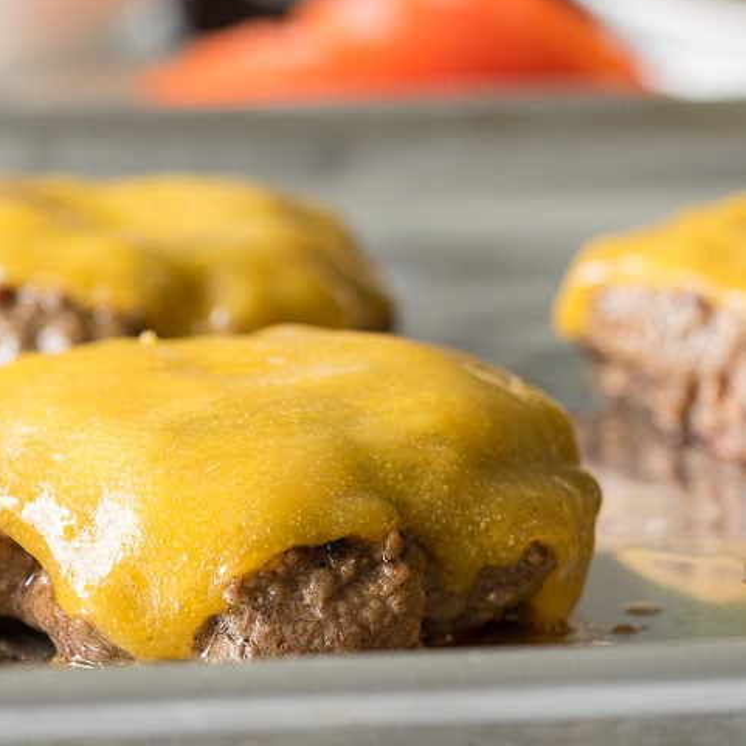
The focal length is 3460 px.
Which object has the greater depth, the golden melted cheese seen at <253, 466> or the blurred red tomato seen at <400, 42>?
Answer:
blurred red tomato
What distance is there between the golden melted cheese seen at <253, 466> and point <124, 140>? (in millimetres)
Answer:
180
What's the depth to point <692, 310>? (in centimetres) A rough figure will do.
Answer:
54
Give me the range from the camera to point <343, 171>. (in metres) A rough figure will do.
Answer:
0.64
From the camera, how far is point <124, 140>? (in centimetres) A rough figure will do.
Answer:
64
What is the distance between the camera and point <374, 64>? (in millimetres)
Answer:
705
